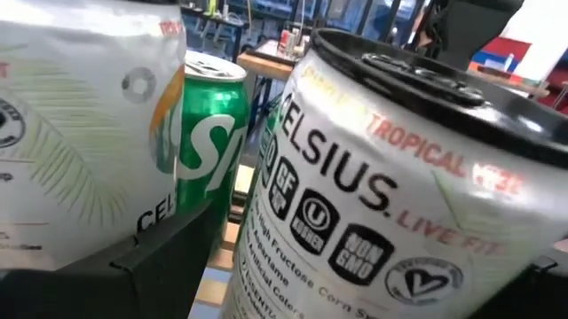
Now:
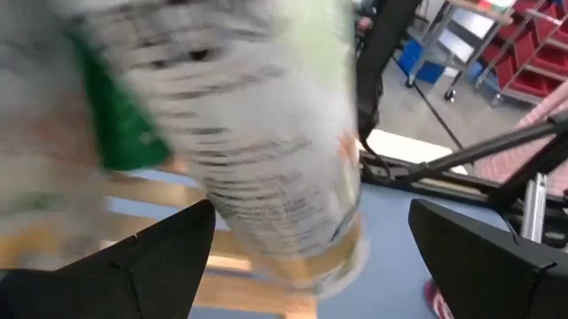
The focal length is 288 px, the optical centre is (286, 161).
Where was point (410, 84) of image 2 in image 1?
hidden
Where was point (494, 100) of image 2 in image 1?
hidden
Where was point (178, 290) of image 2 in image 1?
on the gripper
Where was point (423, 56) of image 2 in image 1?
hidden
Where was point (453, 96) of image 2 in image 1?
hidden
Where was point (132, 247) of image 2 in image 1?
on the gripper
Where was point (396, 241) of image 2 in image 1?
out of view
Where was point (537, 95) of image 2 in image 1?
out of view
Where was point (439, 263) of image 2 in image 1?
on the gripper
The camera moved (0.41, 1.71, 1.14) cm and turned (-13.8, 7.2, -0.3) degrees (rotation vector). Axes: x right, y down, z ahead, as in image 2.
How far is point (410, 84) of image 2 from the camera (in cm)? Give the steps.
In image 1: hidden, so can't triangulate
Estimated depth ≈ 319.7 cm
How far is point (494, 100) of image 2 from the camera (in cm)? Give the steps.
In image 1: hidden, so can't triangulate
Estimated depth ≈ 355.0 cm
